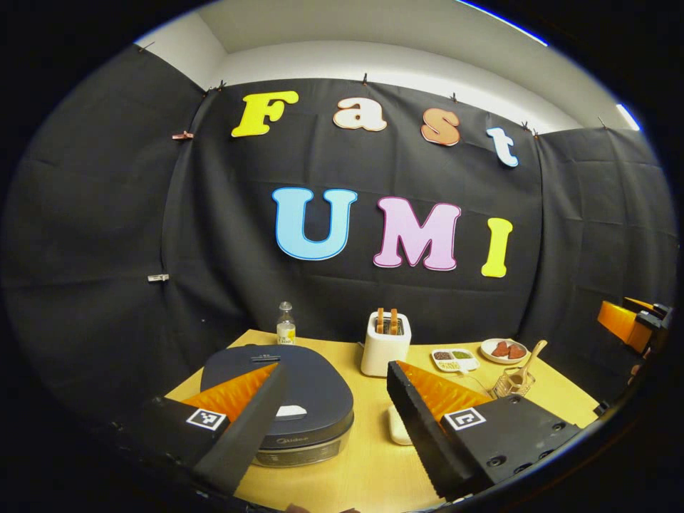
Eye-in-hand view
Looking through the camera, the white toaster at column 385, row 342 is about 552 mm away.
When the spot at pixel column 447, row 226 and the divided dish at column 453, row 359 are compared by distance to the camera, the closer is the divided dish at column 453, row 359.
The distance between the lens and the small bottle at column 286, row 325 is 682 mm.
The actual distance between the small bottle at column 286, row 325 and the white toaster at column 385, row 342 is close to 321 mm.
